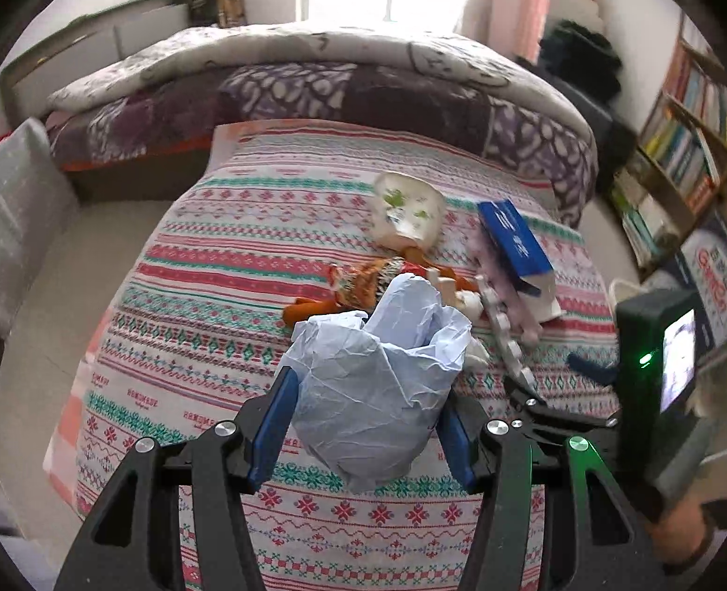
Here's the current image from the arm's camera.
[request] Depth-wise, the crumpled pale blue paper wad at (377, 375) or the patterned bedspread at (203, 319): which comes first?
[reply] crumpled pale blue paper wad
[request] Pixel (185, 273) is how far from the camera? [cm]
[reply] 26.6
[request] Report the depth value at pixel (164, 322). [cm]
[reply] 23.5
